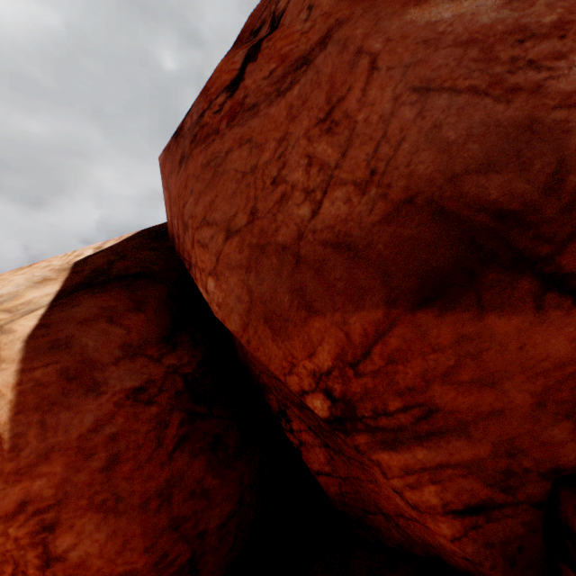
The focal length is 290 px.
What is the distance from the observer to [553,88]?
277 cm

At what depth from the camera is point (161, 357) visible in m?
6.37

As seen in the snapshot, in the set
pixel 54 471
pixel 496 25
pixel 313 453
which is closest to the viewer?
pixel 496 25

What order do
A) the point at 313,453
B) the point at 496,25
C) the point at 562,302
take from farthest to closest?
1. the point at 313,453
2. the point at 496,25
3. the point at 562,302

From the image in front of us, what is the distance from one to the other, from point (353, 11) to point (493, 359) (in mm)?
5479

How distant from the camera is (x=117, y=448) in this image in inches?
204

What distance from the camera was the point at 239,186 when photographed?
5.28 meters

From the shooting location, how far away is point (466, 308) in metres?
3.13

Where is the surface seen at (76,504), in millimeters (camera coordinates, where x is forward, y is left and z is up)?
(4871, 3585, -3661)

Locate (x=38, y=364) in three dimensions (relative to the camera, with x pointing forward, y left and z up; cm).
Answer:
(534, 463, -141)

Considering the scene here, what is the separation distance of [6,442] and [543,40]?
9314 mm

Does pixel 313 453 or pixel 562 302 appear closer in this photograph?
pixel 562 302

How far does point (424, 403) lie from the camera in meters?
3.60

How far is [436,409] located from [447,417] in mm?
182

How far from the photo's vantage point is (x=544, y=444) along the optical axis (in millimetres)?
3443

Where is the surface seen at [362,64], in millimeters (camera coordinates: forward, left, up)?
(4172, -1076, 3240)

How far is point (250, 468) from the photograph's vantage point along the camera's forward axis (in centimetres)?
696

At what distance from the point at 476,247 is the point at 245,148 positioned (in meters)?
4.19

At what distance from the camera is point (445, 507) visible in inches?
153

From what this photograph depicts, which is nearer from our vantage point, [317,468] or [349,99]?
[349,99]

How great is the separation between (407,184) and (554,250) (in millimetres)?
1614

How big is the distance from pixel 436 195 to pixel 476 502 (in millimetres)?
4013

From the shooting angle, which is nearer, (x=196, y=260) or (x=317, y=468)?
(x=196, y=260)
